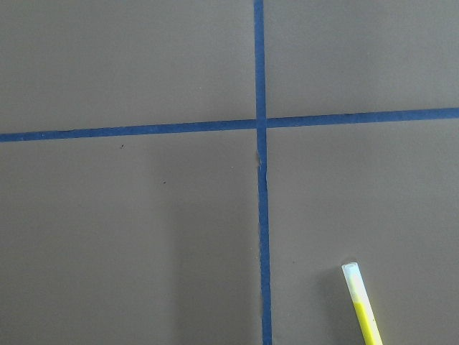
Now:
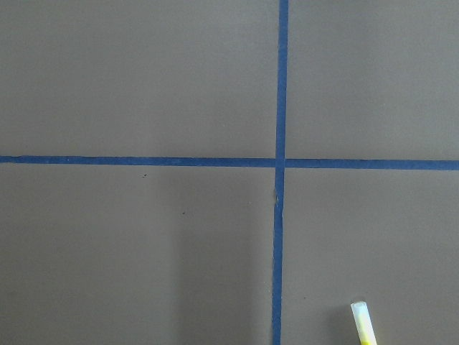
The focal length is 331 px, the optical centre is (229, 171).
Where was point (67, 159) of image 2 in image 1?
[42, 134]
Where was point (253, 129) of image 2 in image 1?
[231, 90]
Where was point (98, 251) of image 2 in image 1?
[80, 227]
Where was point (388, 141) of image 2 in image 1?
[374, 92]
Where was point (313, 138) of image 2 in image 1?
[295, 94]
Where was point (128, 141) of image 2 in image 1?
[102, 111]
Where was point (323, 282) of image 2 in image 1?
[312, 245]
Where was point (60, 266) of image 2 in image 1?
[43, 245]
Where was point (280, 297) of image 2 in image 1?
[268, 263]
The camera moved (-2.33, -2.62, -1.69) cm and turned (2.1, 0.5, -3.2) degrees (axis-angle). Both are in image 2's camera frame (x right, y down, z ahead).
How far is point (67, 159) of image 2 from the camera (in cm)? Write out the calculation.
Same point in image 1: (42, 134)
Lens distortion: small
With the camera's turn undone = (42, 134) rotated by (-2.1, -0.5, 3.2) degrees = (41, 136)
Parallax in x = 41 - 67 = -26 px
Pixels from centre = 41 - 229 = -188 px
Depth = (focal length * move right - pixels from centre * move ahead) / parallax = (331 * (-2.33) - (-188) * (-1.69)) / (-26) = (-771.23 - 317.72) / (-26) = -1088.95 / (-26) = 41.9 cm
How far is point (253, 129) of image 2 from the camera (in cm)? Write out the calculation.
Same point in image 1: (231, 90)
Lens distortion: small
With the camera's turn undone = (231, 90) rotated by (-2.1, -0.5, 3.2) degrees = (232, 103)
Parallax in y = 103 - 129 = -26 px
Pixels from centre = 103 - 171 = -68 px
Depth = (focal length * move down - pixels from centre * move ahead) / parallax = (331 * (-2.62) - (-68) * (-1.69)) / (-26) = (-867.22 - 114.92) / (-26) = -982.14 / (-26) = 37.8 cm
